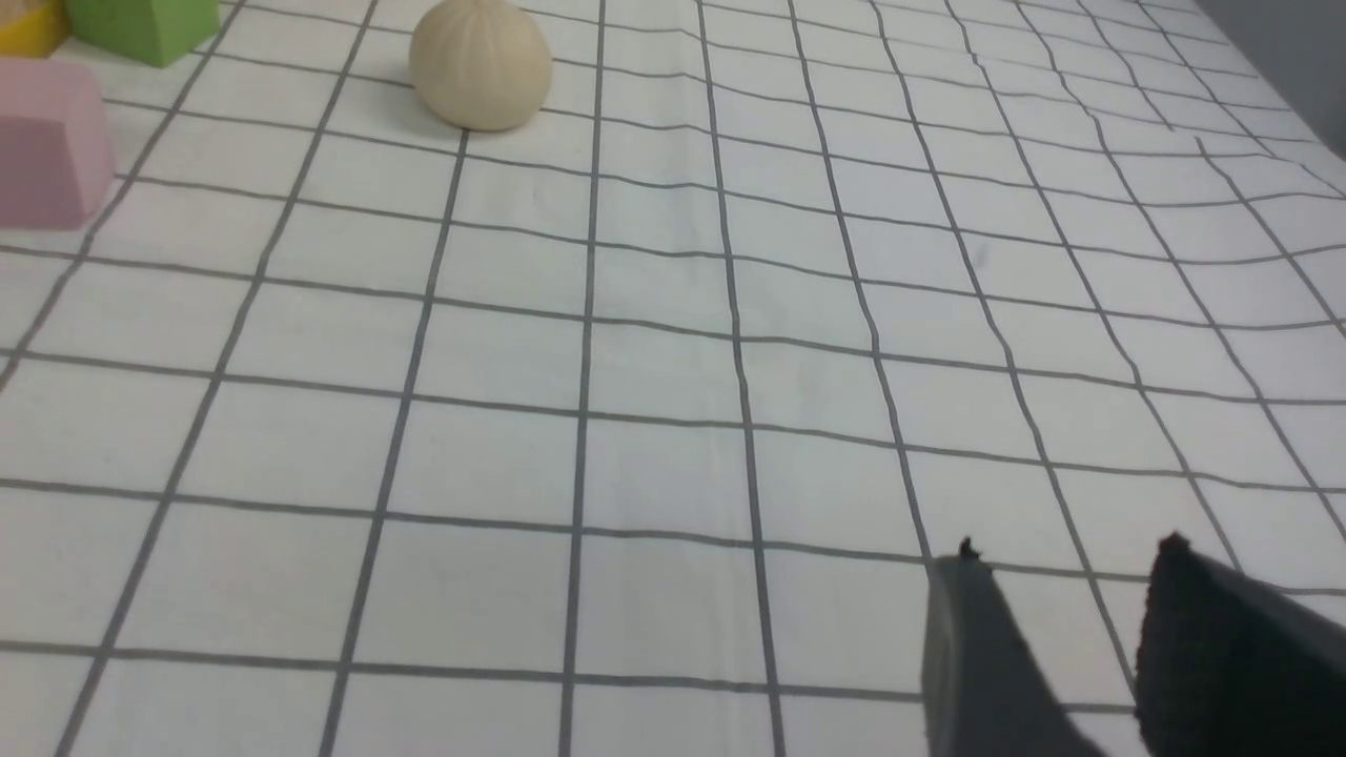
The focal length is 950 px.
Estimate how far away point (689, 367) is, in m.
0.293
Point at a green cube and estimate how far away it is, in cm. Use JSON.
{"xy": [142, 35], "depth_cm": 33.9}
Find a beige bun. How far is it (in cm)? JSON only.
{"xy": [478, 43], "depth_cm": 33.6}
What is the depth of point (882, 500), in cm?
27.1
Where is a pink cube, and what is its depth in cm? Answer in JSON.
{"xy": [58, 166], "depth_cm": 26.7}
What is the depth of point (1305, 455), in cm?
32.0
